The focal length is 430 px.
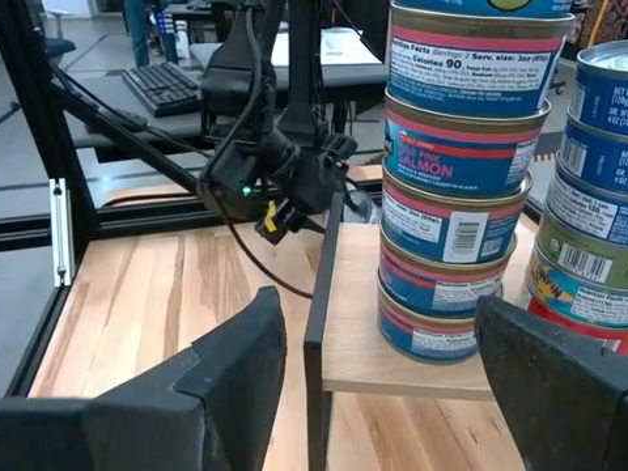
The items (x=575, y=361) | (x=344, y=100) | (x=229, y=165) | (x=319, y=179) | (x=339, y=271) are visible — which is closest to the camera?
(x=575, y=361)

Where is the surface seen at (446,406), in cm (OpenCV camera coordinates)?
(13.5, 17.3, 41.9)

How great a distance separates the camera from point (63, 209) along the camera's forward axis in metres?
0.628

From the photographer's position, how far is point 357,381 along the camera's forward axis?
0.270 m

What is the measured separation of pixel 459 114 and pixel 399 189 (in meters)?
0.053

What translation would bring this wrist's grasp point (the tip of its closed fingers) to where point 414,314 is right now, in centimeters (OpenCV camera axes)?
(4.3, 2.9, 15.2)

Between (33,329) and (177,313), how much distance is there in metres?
0.167

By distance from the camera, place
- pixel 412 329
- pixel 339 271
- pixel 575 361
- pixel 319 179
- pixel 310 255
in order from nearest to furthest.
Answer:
pixel 575 361
pixel 412 329
pixel 339 271
pixel 319 179
pixel 310 255

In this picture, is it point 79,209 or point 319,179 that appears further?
point 79,209

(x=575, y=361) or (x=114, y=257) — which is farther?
(x=114, y=257)

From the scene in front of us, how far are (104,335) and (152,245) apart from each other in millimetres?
193

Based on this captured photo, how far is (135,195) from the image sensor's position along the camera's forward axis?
2.568 feet

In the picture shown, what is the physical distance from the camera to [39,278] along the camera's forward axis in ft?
2.052

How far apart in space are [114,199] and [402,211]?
678mm

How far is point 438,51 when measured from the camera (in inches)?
6.98

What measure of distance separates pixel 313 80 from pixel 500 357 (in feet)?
1.971

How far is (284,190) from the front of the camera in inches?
20.90

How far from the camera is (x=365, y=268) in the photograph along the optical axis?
1.219ft

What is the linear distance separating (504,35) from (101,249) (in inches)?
26.10

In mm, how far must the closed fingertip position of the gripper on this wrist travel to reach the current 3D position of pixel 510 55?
130

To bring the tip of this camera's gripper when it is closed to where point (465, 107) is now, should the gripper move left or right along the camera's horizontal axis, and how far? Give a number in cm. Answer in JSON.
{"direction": "right", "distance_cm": 4.8}

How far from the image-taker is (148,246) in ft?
2.244

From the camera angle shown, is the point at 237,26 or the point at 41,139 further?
the point at 41,139

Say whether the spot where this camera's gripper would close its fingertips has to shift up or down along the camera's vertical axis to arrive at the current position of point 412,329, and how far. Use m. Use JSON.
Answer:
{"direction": "down", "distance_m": 0.040}

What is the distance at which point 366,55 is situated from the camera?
3.794ft

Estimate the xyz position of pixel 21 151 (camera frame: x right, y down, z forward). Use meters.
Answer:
(-2.159, -0.625, 3.315)

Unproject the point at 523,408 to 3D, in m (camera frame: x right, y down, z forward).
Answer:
(0.041, 0.034, 0.080)
